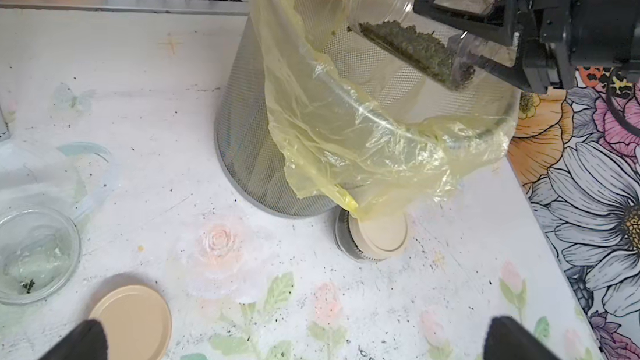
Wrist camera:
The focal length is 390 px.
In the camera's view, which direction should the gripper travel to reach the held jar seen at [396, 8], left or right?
right
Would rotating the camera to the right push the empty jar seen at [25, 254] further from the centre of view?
yes
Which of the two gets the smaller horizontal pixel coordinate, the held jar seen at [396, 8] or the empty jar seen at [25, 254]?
the empty jar
